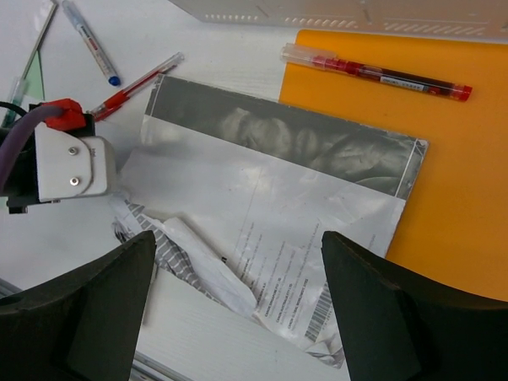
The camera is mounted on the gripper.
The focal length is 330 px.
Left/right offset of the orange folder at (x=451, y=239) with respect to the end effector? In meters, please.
Right by 0.147 m
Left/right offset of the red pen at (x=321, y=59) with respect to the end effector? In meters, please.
Right by 0.066 m
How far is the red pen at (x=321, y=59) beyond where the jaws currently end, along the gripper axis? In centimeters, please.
16.7 cm
